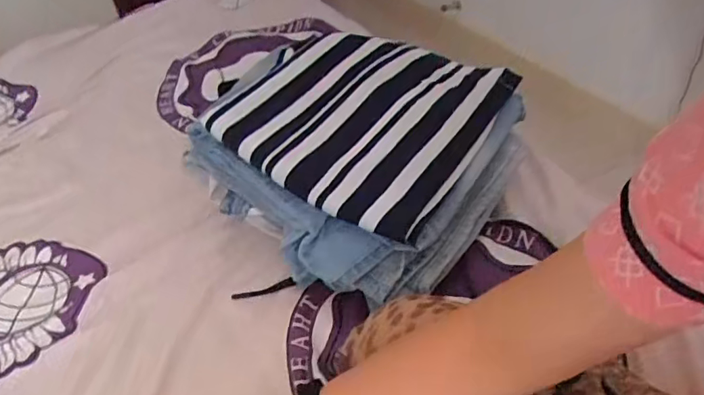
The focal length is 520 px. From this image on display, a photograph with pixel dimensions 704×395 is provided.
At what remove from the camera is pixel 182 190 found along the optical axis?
69.3cm

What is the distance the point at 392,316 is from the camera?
0.461 metres

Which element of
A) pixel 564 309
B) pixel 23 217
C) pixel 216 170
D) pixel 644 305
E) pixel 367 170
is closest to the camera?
pixel 644 305

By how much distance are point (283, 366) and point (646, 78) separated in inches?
40.37

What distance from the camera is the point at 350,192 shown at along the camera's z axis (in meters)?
0.539

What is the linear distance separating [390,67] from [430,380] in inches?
14.84

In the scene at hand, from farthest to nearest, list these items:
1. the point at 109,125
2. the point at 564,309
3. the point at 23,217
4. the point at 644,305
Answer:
the point at 109,125
the point at 23,217
the point at 564,309
the point at 644,305

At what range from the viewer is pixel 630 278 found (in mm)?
296

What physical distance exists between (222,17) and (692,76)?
1.028m

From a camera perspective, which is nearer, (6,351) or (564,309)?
(564,309)

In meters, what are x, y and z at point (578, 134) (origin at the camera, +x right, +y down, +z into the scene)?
(0.534, -0.149, 1.232)

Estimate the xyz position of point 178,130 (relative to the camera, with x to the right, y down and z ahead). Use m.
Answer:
(-0.259, -0.100, 0.779)

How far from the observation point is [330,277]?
541 mm

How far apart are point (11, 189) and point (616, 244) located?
30.04 inches

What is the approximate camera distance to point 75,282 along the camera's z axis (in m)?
0.627

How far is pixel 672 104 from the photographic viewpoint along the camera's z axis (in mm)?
1199

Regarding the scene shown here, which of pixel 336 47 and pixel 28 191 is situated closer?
pixel 336 47

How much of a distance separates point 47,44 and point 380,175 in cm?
85.3

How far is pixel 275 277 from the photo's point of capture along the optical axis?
591 mm

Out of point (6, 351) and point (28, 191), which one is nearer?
point (6, 351)

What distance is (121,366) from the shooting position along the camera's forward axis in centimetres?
52.3

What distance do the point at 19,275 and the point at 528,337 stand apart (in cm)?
58.1

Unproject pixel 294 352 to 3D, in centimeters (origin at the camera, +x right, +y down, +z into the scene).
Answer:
(-5.9, 15.8, 52.9)
